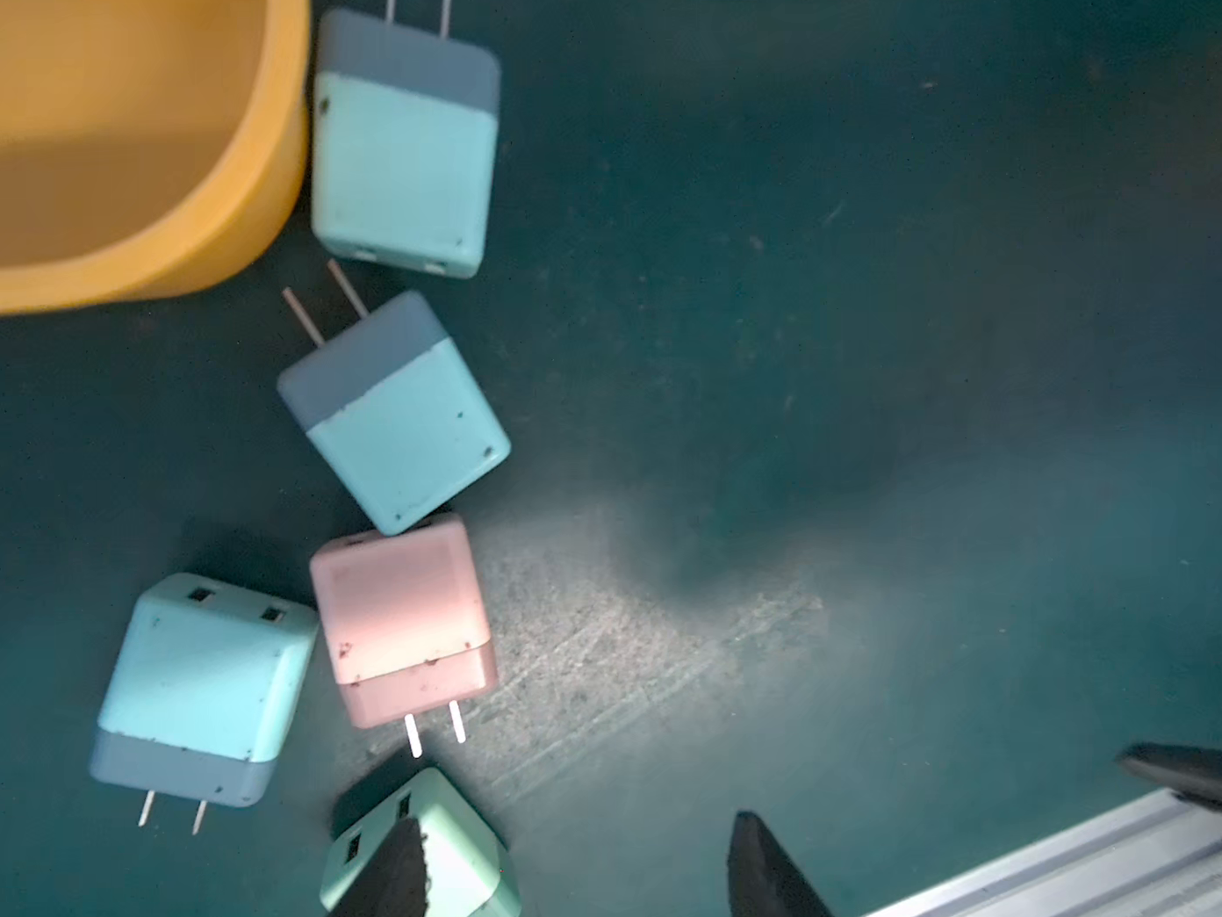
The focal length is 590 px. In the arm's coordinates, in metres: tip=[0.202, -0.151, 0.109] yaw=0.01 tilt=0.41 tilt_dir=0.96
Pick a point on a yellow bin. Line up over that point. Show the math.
Yellow bin: at (283, 102)
Spot straight below the gripper: (504, 610)
Error right in the image ≈ -0.042 m
Error up in the image ≈ 0.105 m
Image right, in the arm's axes = (cos(yaw), sin(yaw)) = (cos(0.01), sin(0.01)) = (1.000, 0.010)
Image up, in the arm's axes = (-sin(yaw), cos(yaw)) = (-0.010, 1.000)
Move = error right * image right + error up * image up = -0.042 * (1.000, 0.010) + 0.105 * (-0.010, 1.000) = (-0.043, 0.105) m
New position = tip + move = (0.202, -0.151) + (-0.043, 0.105) = (0.159, -0.046) m
Distance to move = sqrt((-0.043)^2 + 0.105^2) = 0.113 m
Lined up to begin with (within 0.02 m)? 0.113 >= 0.02, so no
